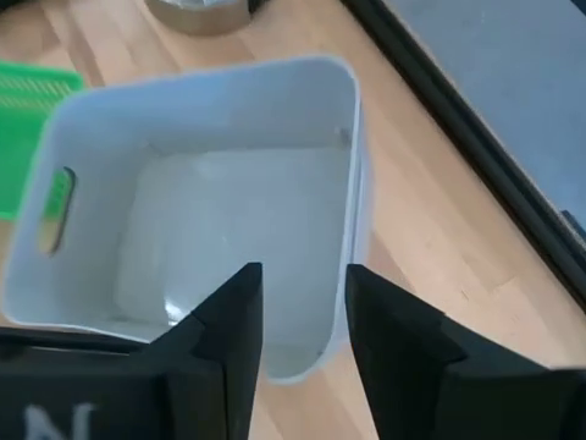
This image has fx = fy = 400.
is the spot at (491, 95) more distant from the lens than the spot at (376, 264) yes
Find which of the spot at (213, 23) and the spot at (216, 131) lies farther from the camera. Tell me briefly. The spot at (213, 23) is further.
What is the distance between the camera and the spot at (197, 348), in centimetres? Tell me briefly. Depth: 6.1 centimetres.
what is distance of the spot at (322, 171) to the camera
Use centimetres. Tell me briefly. I'd say 29.7 centimetres.
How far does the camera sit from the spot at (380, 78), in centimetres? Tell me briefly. Somewhere near 34.7 centimetres.
